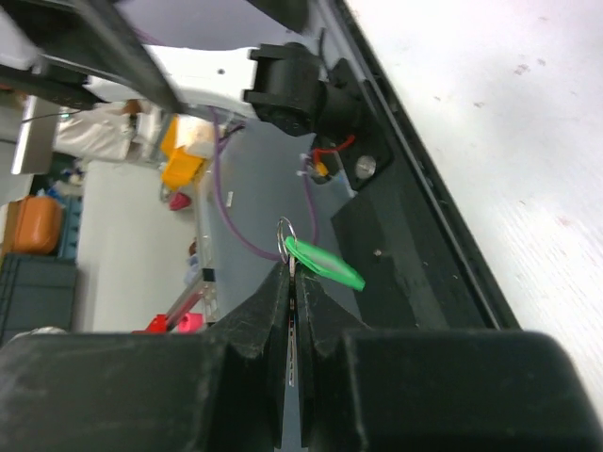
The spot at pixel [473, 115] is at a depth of 0.35 m.
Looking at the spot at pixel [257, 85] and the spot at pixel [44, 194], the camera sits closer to the spot at pixel [257, 85].
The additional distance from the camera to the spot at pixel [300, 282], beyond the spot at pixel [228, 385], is 0.08 m.
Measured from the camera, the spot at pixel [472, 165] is 0.35 m away.
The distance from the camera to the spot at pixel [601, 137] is 0.26 m.
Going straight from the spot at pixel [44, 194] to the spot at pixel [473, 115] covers 2.72 m.
